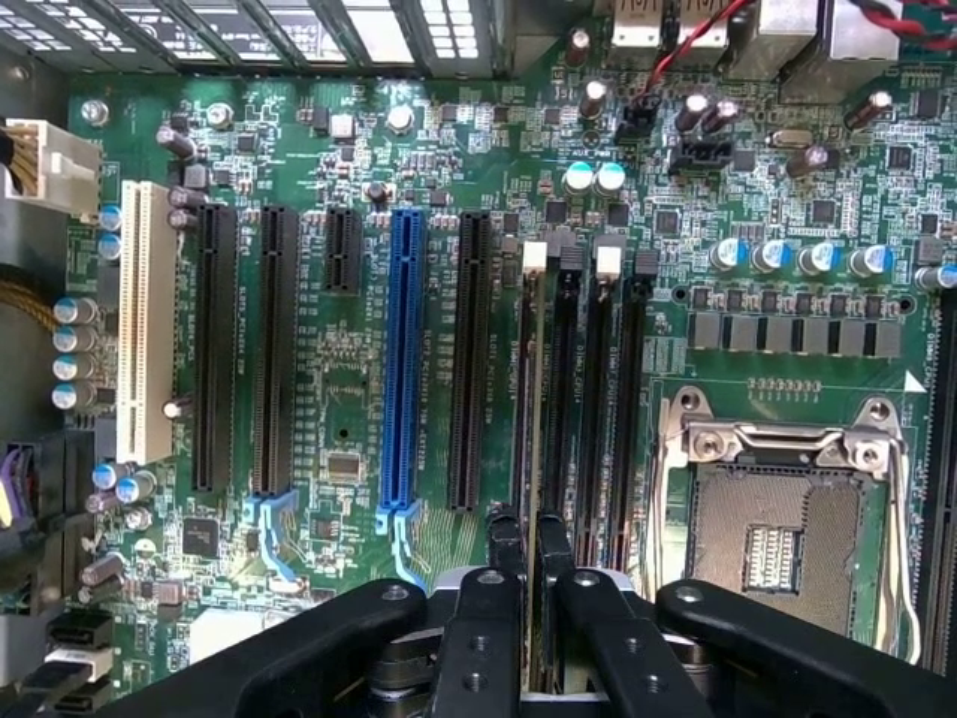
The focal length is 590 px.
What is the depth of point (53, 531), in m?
0.172
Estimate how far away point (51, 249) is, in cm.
19.0
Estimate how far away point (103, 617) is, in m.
0.195
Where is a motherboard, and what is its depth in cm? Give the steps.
Position in the image: (440, 302)
Opposite edges: (90, 382), (937, 341)
Size in the image = √((937 - 90)² + (382 - 341)²) = 848 px
Actual size ≈ 26.5 cm
Distance from the camera = focal length · actual size / size in the image = 590 · 26.5 / 848 = 18.4 cm
